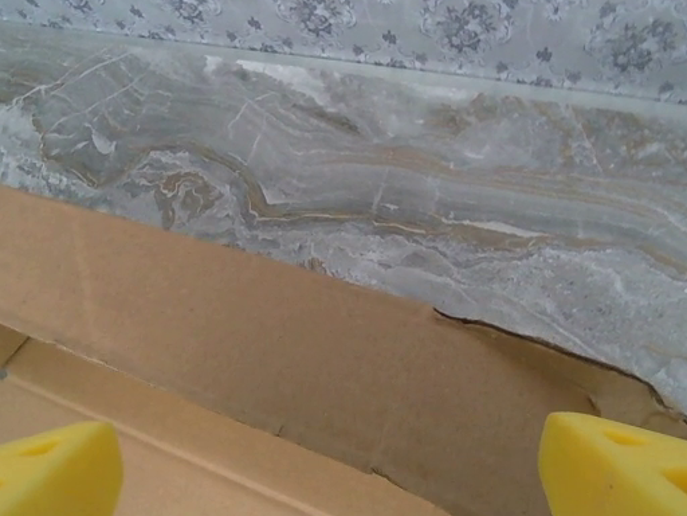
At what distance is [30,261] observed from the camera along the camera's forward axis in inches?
6.33

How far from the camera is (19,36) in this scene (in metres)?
0.484

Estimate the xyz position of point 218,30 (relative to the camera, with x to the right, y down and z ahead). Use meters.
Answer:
(-0.110, -0.200, 0.450)

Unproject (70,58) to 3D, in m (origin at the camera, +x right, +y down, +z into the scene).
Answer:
(-0.252, -0.184, 0.465)

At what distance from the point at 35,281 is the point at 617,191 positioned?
1.133ft

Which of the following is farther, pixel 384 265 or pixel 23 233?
pixel 384 265

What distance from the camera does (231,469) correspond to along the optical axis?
0.287 metres

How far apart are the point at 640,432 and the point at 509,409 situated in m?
0.046

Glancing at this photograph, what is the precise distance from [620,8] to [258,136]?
262 mm

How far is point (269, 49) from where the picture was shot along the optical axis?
1.494ft

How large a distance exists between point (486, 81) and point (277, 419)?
34.5 centimetres

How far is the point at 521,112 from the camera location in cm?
38.5

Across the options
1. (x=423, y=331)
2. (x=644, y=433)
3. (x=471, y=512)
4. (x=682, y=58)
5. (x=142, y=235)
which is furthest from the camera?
(x=682, y=58)

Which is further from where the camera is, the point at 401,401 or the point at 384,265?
the point at 384,265

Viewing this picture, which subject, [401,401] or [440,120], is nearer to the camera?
[401,401]

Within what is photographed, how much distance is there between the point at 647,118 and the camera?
372mm

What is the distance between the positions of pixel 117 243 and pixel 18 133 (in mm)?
365

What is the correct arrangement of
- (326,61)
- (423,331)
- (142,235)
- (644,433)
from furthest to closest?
1. (326,61)
2. (142,235)
3. (423,331)
4. (644,433)

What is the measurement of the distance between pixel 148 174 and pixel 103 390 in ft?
0.576

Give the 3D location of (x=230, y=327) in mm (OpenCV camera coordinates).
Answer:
(-31, 19, 144)

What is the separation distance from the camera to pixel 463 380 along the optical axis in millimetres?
132

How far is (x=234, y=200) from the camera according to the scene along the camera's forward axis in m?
0.389

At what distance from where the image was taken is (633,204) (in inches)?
13.79
